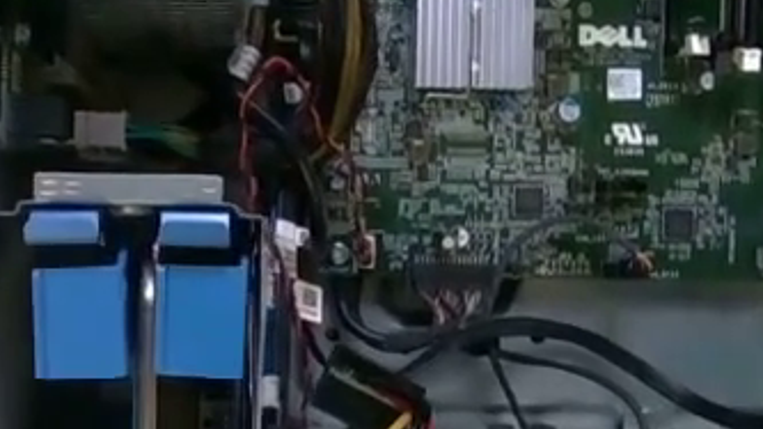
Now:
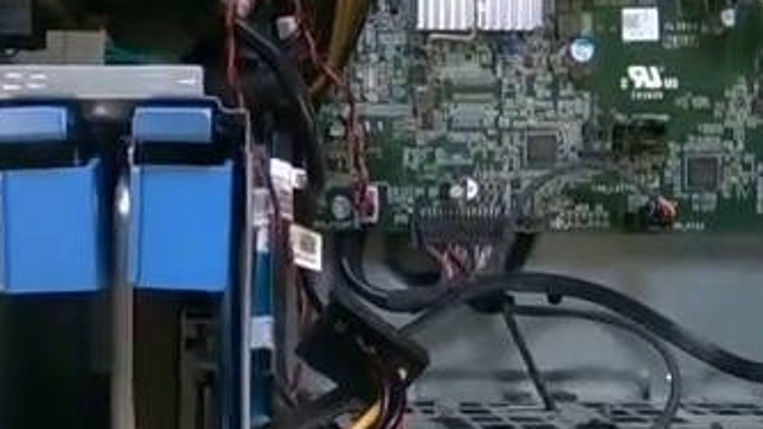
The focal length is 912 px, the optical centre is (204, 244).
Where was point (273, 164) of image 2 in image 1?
[279, 225]
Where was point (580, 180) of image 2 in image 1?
[565, 230]
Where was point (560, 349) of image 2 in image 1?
[540, 385]
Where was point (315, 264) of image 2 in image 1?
[316, 317]
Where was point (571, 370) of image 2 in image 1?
[551, 404]
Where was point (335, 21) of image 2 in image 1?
[339, 97]
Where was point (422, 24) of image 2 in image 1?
[420, 82]
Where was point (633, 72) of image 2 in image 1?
[616, 129]
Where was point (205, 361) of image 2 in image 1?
out of view
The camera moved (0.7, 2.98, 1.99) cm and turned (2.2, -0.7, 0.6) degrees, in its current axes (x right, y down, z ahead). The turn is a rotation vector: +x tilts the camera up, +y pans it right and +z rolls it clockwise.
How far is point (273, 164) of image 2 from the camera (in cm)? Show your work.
Match in image 1: (279, 225)
Lens distortion: small
With the camera's turn undone = (279, 225) rotated by (-2.2, 0.7, -0.6) degrees = (290, 259)
Parallax in y = 259 − 164 = 95 px
Pixels from centre = 259 − 244 = 15 px
Depth = (focal length × move down − pixels from centre × move ahead) / parallax = (912 × 2.98 − 15 × 1.99) / 95 = (2717.76 − 29.85) / 95 = 2687.91 / 95 = 28.3 cm
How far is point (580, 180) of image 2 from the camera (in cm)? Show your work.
Match in image 1: (565, 230)
Lens distortion: small
With the camera's turn undone = (565, 230) rotated by (-2.2, 0.7, -0.6) degrees = (578, 261)
Parallax in y = 261 − 180 = 81 px
Pixels from centre = 261 − 244 = 17 px
Depth = (focal length × move down − pixels from centre × move ahead) / parallax = (912 × 2.98 − 17 × 1.99) / 81 = (2717.76 − 33.83) / 81 = 2683.93 / 81 = 33.1 cm
